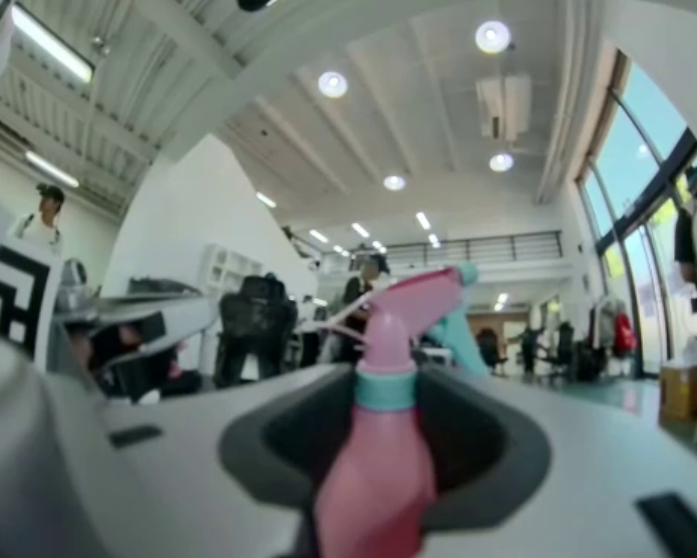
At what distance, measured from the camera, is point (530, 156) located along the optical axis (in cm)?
406.0

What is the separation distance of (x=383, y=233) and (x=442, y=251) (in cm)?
209.7

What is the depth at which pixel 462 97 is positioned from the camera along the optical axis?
3513 millimetres

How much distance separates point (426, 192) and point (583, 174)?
13.676 feet

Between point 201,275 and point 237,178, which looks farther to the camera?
point 237,178

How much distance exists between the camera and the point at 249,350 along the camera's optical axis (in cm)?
140.4

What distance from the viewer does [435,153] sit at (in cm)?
535.7

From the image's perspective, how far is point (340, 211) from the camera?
7548 millimetres

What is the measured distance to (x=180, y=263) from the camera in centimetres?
294.9

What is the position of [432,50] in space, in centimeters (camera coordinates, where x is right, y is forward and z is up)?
(139.6, 278.0, 424.3)

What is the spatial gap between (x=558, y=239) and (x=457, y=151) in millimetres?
3527

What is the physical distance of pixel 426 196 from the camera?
6048mm

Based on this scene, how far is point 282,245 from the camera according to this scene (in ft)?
16.209

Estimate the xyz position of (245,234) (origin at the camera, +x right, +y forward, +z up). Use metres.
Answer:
(-1.907, 4.000, 0.780)

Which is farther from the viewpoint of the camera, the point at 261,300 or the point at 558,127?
the point at 558,127

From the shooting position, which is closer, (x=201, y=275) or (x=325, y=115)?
(x=201, y=275)

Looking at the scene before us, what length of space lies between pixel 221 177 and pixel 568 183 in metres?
7.218
